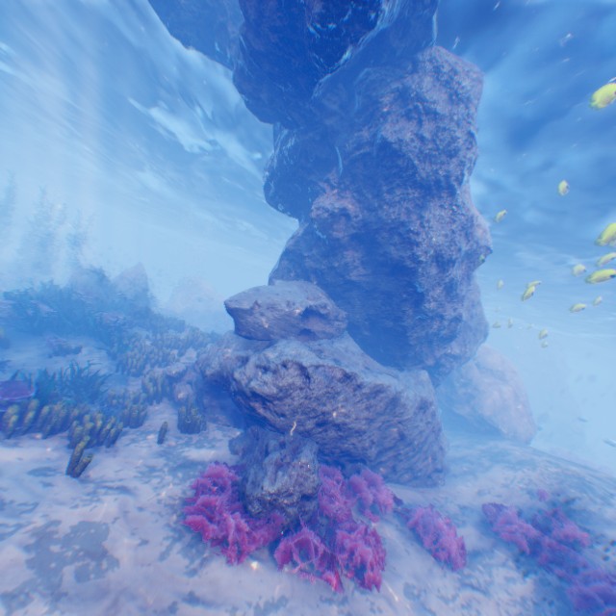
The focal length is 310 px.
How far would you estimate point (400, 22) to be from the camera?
7.25 metres

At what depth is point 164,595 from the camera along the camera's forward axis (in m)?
4.45

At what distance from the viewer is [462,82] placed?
8.26 meters

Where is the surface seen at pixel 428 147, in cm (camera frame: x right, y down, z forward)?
(333, -442, 850)

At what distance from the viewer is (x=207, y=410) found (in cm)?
974

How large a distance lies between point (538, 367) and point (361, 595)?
4368cm

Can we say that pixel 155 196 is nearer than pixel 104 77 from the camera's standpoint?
No

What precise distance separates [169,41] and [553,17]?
40.6 ft

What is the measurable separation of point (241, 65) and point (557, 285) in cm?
2627

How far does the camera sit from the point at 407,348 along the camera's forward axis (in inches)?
432

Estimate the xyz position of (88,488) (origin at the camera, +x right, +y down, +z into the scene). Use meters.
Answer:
(-4.08, 3.35, 5.71)

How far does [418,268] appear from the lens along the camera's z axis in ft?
29.9

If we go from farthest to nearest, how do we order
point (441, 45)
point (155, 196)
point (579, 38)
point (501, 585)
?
point (155, 196) → point (441, 45) → point (579, 38) → point (501, 585)

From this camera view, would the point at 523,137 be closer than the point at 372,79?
No

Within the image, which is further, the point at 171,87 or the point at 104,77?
the point at 104,77

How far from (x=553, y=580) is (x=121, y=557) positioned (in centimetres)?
922

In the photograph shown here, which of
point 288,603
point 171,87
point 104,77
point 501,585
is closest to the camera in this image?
point 288,603

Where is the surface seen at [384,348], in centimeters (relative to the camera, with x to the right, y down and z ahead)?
(291, 155, 1170)

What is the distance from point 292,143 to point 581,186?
11838 mm

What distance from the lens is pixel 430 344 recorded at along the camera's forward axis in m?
11.1

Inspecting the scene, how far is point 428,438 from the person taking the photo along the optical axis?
10094 mm

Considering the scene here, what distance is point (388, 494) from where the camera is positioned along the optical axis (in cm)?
833

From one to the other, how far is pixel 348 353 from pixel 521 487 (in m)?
7.10
